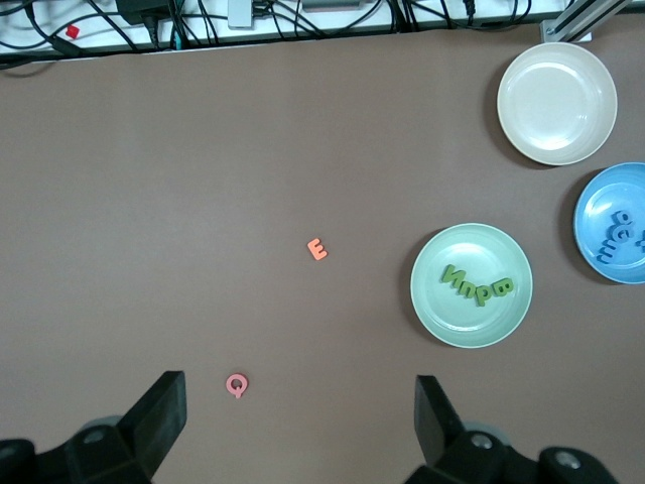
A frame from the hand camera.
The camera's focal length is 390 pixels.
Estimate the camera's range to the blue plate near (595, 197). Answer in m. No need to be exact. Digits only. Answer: 0.64
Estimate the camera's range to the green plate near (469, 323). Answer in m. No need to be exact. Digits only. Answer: 0.63
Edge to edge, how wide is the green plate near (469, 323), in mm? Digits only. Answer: 198
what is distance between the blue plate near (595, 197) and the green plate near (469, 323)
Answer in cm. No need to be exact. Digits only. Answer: 30
